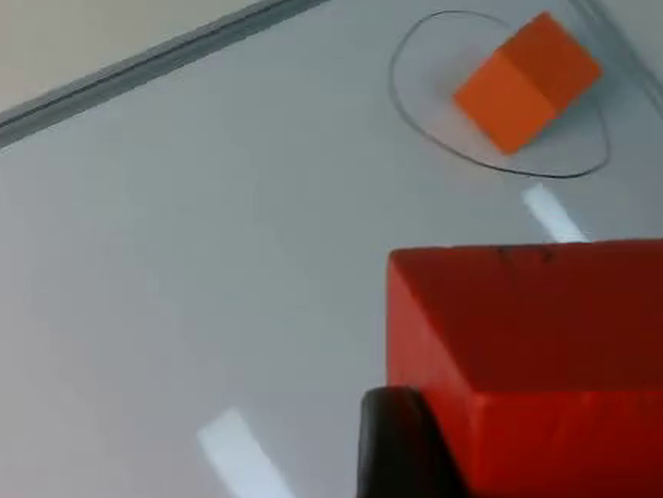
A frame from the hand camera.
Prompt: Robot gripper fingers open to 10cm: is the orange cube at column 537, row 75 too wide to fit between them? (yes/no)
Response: no

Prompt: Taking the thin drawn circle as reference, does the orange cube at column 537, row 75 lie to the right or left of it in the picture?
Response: right

